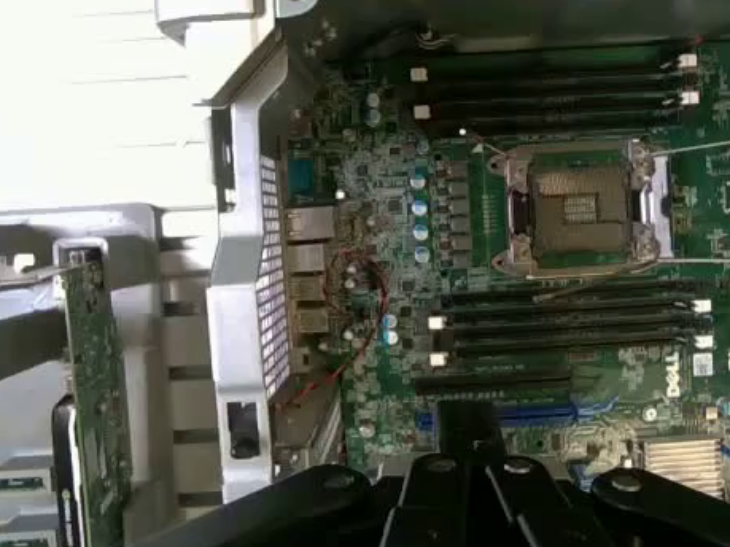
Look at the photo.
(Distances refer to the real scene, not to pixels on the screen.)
As the crow flies, pixel [468, 100] to pixel [407, 26] is 6.8 centimetres.
Pixel [361, 88] has a depth from the camera of 35.4 centimetres.
The distance from the camera to pixel [240, 395] is 21.7 centimetres.
From the look of it, pixel [468, 100] is 34.7 centimetres from the camera.
